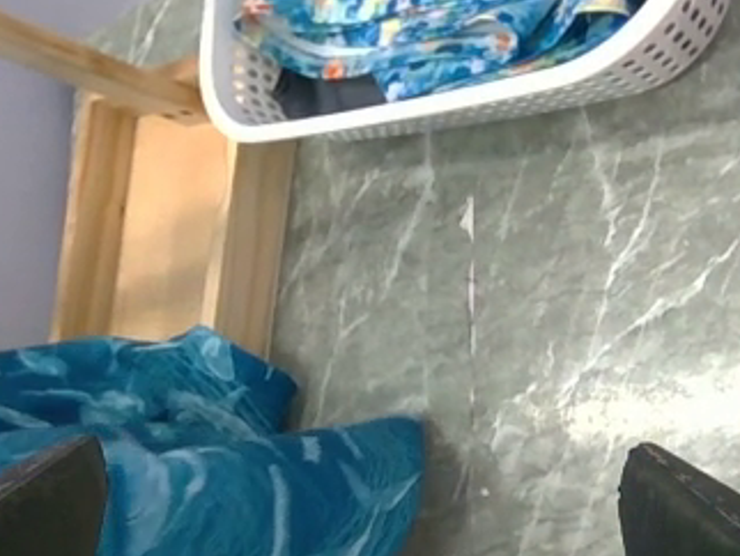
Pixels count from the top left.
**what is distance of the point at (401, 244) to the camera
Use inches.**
about 23.0 in

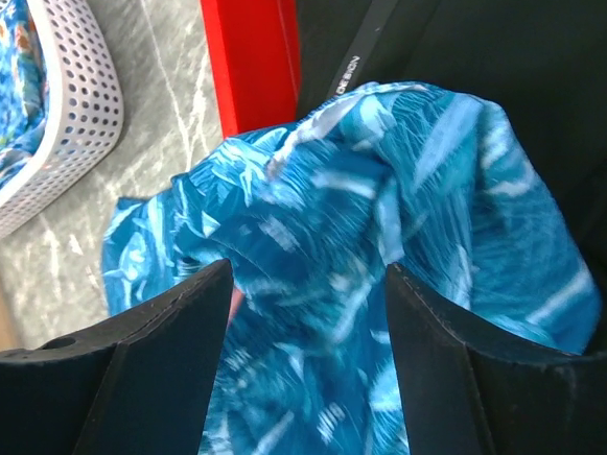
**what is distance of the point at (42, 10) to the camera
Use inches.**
about 12.8 in

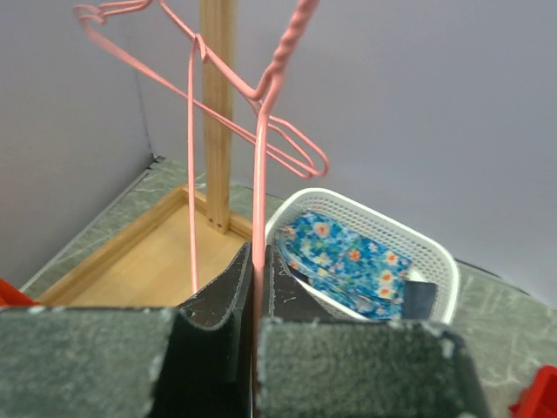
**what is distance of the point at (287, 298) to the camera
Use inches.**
about 3.4 in

